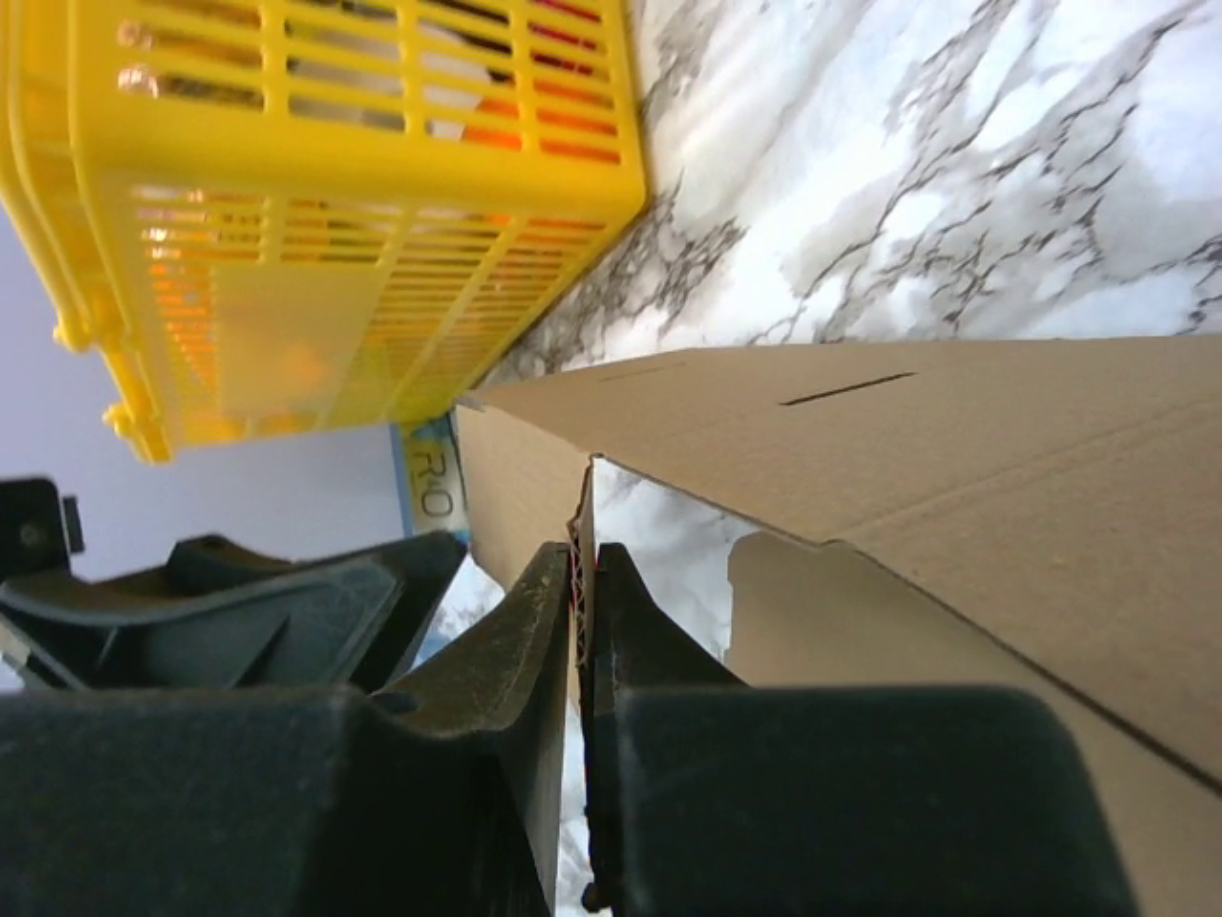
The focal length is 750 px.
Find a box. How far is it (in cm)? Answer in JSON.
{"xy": [995, 514], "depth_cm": 9.8}
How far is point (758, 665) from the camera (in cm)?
29.0
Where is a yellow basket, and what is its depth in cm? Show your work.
Location: (298, 209)
Opposite edges: (18, 230), (621, 230)
Apparent size = 621 - 18 = 603 px
Actual size ≈ 23.4 cm
Distance from the camera = focal length × actual size / apparent size = 750 × 23.4 / 603 = 29.1 cm
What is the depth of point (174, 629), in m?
0.223
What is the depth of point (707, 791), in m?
0.031
